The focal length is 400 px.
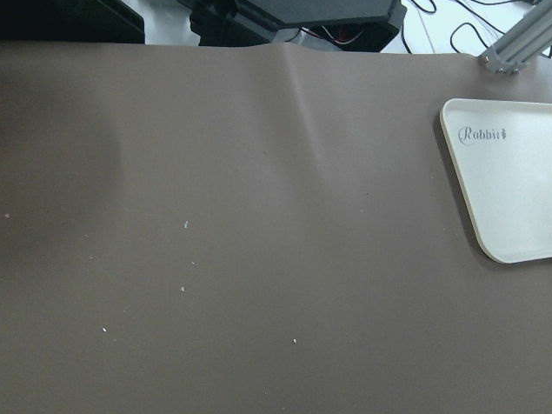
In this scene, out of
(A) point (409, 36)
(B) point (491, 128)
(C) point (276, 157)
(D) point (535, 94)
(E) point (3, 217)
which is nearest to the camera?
(E) point (3, 217)

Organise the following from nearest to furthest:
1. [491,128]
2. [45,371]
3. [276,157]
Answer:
[45,371] < [276,157] < [491,128]

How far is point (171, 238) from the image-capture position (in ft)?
1.224

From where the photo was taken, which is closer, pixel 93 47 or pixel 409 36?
pixel 93 47

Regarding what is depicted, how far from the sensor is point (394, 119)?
0.508 metres

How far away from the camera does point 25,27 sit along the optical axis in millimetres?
387

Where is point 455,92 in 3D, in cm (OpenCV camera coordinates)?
(24.8, -15.8, 56.0)

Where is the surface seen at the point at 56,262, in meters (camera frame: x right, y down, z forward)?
(-0.184, 0.046, 0.337)

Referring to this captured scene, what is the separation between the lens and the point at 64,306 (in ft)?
1.077

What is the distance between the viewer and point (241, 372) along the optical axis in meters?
0.353

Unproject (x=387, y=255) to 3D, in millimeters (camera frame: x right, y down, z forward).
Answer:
(121, 52, 439)

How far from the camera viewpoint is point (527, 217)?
522 mm

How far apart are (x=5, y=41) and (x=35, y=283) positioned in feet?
0.773

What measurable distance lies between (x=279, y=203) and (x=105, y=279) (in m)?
0.179

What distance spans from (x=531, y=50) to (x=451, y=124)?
168 millimetres

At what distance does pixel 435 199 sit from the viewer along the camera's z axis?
48.6 cm

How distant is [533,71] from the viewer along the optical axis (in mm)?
634

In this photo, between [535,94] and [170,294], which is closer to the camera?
[170,294]

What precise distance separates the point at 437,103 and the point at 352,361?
0.355m

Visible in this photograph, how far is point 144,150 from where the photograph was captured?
394 mm

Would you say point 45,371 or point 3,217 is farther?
point 3,217

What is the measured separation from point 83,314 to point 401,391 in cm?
30.0

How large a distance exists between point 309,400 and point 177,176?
242mm
